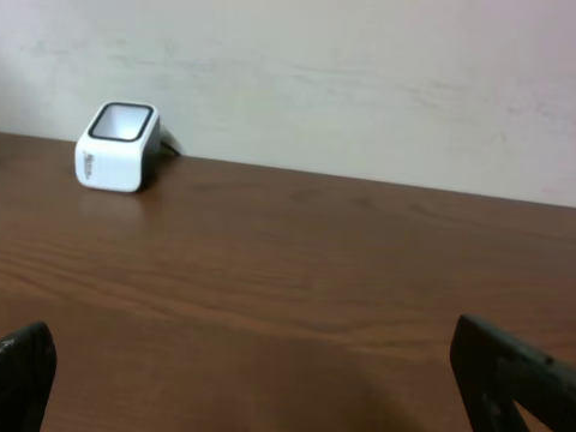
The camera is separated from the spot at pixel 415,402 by 11.1 inches.
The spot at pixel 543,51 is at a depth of 19.7 inches.
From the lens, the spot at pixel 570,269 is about 18.0 inches away.
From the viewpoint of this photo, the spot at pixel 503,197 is 23.4 inches away.
